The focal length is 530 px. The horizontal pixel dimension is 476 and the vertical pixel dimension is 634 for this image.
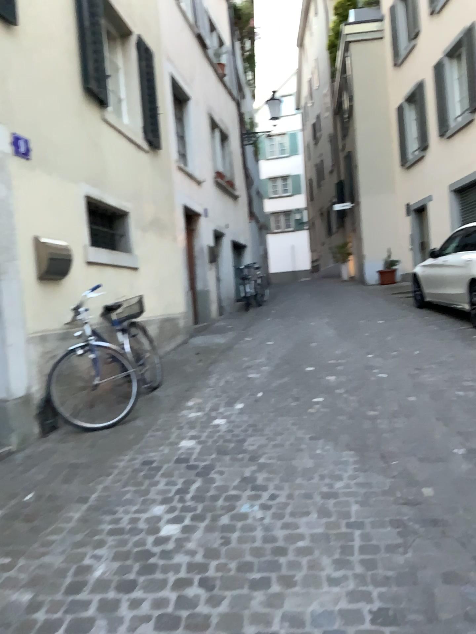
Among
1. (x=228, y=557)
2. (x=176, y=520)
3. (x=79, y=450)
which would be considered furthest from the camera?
(x=79, y=450)

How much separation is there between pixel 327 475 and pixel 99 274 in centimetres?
297

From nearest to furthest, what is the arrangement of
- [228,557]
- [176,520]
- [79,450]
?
[228,557], [176,520], [79,450]

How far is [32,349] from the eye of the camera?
12.8 feet

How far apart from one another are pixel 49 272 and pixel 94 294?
0.53 meters

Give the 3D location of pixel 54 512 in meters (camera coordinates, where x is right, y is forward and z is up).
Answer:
(-0.95, 2.76, -1.05)

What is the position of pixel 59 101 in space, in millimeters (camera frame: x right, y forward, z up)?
(-1488, 4457, 1750)

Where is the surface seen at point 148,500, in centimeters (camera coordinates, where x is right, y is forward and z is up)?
(-47, 281, -101)

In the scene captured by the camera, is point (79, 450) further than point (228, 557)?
Yes

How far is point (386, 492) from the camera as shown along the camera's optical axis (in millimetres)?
2689

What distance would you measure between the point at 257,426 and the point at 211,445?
455 mm

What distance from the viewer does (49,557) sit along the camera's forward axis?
236cm

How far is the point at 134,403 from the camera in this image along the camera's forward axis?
14.6 feet

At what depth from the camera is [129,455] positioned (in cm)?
343

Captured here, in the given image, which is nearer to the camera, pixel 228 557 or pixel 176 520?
pixel 228 557

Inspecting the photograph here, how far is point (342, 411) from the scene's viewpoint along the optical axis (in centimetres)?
403

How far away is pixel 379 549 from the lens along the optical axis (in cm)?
221

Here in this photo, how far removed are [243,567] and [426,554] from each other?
0.75 m

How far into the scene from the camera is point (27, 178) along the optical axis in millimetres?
3953

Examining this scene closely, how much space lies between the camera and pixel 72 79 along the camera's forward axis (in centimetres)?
464

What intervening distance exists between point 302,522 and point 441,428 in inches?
59.5

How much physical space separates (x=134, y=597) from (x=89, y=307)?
2.77 m
